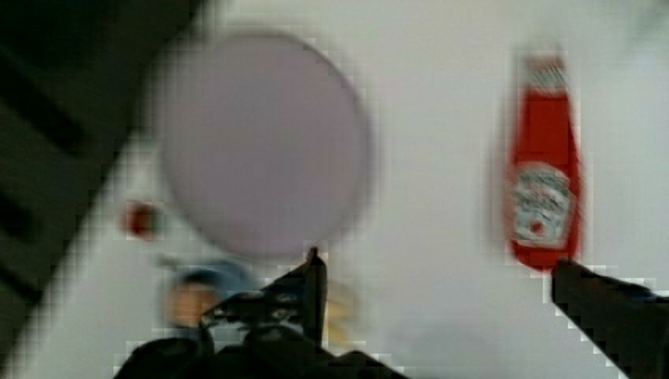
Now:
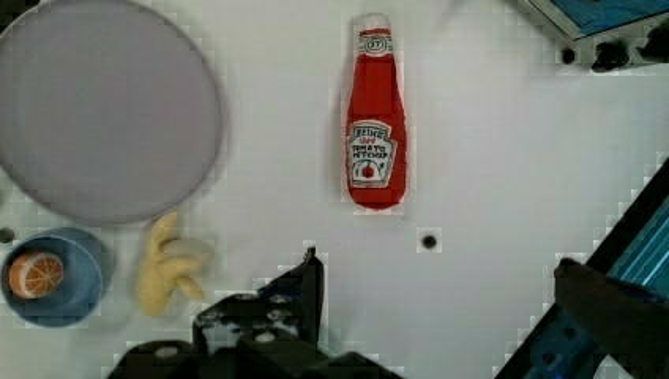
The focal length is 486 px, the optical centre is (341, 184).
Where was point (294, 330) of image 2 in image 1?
on the gripper
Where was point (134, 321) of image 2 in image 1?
out of view
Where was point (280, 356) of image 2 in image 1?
on the gripper
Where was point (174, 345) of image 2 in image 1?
on the gripper
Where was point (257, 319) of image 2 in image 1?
on the gripper
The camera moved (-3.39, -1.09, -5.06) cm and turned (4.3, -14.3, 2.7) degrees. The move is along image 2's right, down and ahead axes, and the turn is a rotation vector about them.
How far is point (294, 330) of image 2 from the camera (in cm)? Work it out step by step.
Same point in image 1: it moves with the camera, so can't triangulate
Estimated depth ≈ 10.7 cm
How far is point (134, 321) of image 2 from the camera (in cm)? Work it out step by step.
Same point in image 1: out of view, so can't triangulate
Estimated depth ≈ 50.7 cm
